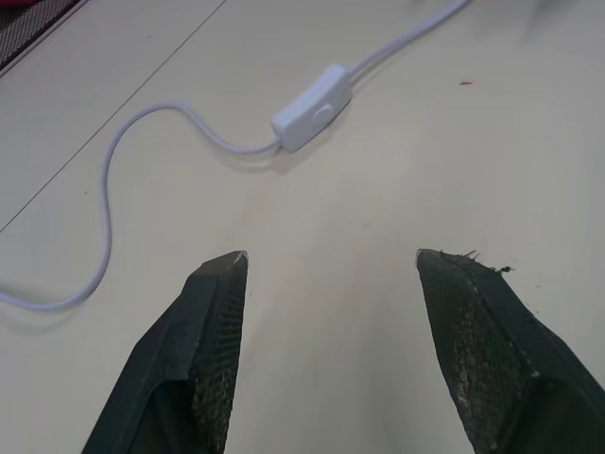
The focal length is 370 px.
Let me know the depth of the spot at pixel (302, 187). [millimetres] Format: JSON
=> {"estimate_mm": 223}
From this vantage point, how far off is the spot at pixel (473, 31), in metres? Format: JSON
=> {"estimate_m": 0.246}
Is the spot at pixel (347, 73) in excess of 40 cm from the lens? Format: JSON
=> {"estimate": false}
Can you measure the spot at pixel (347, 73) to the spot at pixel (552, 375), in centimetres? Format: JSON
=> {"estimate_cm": 21.1}
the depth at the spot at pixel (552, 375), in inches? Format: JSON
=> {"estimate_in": 2.3}
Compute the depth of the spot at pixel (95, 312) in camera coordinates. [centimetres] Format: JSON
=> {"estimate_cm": 22.1}
